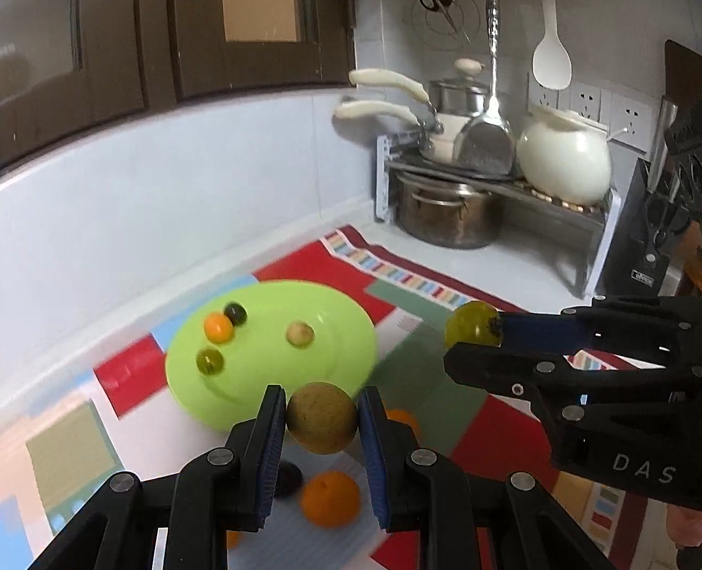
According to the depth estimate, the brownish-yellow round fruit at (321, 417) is 4 in from the camera.
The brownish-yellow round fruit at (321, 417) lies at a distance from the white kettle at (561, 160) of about 18 in.
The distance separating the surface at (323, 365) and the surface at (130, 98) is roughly 15 in.
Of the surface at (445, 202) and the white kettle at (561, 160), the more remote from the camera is the surface at (445, 202).
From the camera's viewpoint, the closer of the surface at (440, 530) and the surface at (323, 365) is the surface at (440, 530).
